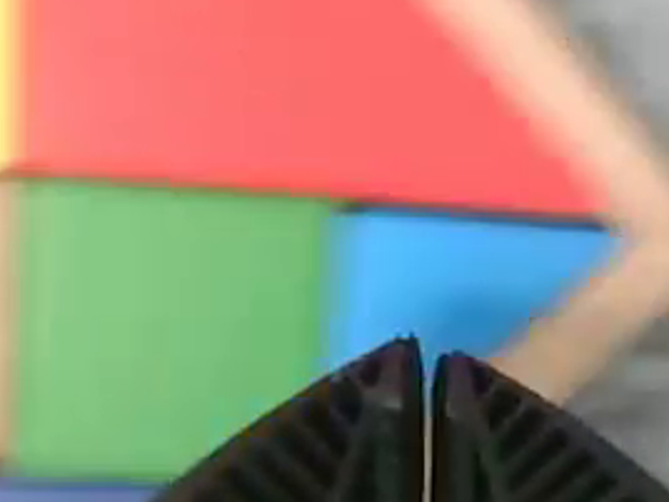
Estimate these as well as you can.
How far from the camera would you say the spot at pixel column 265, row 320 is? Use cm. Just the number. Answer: 13.8
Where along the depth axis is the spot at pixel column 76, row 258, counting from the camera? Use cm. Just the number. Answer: 13.7
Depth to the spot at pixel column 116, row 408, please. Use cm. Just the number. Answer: 14.0
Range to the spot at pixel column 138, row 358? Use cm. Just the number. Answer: 13.9
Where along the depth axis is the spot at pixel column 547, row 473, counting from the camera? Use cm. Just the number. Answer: 10.4
